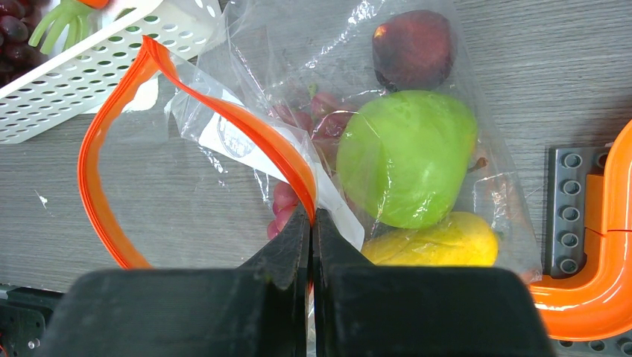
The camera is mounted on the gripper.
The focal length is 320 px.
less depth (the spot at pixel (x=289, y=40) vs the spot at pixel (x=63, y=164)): the spot at pixel (x=289, y=40)
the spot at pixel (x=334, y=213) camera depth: 14.1 centimeters
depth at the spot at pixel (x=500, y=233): 21.4 centimeters
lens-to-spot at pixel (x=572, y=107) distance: 19.7 centimeters
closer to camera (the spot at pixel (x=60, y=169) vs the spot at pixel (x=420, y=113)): the spot at pixel (x=420, y=113)
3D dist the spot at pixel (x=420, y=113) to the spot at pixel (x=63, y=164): 35.0 centimeters
